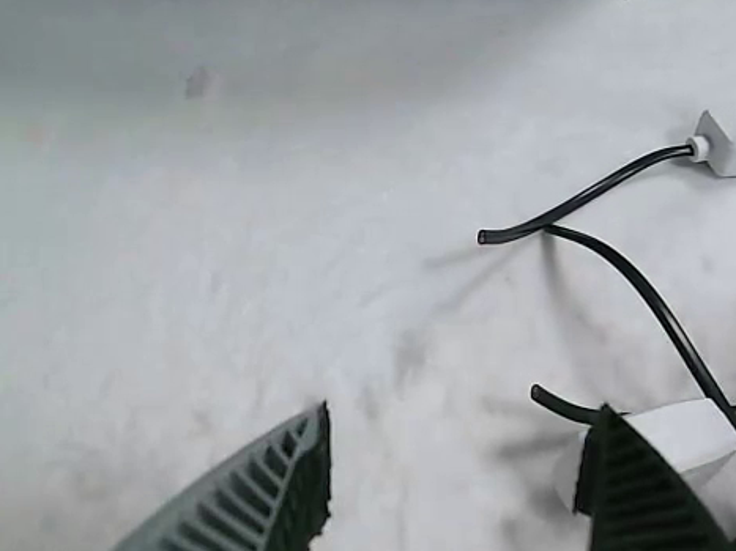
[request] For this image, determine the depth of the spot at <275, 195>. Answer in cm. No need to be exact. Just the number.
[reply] 27
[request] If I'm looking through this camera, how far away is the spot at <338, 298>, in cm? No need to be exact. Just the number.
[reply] 24
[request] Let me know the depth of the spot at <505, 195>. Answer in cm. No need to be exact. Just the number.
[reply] 27
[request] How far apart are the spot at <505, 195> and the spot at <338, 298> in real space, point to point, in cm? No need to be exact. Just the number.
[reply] 7
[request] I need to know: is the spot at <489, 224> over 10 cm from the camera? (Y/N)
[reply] Y
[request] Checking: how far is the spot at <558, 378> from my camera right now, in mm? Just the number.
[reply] 224
